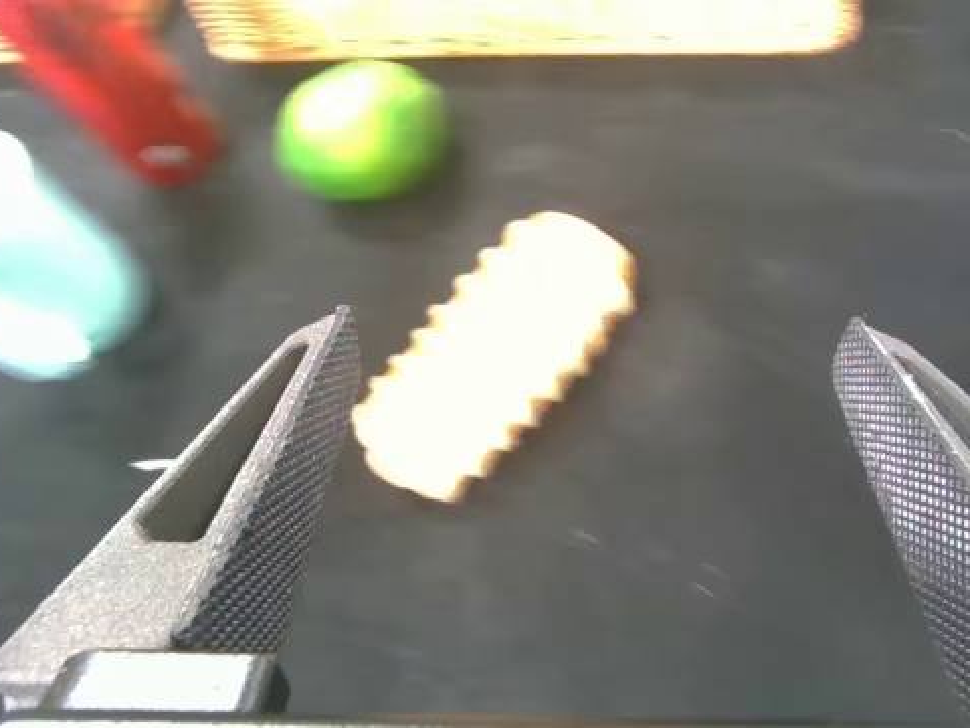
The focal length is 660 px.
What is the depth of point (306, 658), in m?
0.276
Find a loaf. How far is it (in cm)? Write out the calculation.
Position in the image: (496, 354)
Endpoints: (379, 479), (605, 233)
Size in the image = sqrt((605 - 379)**2 + (479 - 233)**2) = 334 px
Actual size ~ 15.4 cm
Depth = focal length * actual size / size in the image = 660 * 15.4 / 334 = 30.4 cm
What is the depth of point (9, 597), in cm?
30.5
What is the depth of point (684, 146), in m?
0.349
